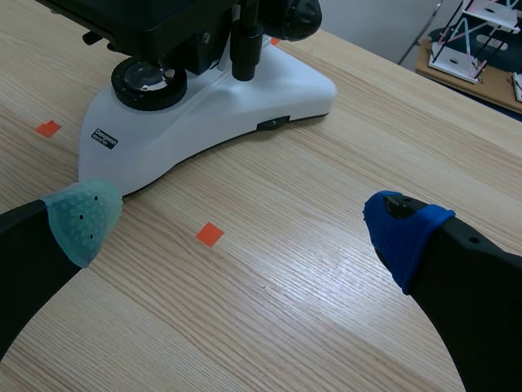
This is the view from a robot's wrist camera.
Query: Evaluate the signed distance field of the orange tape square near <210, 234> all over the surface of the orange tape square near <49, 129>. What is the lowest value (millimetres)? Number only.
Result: 194
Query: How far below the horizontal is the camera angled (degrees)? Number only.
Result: 59
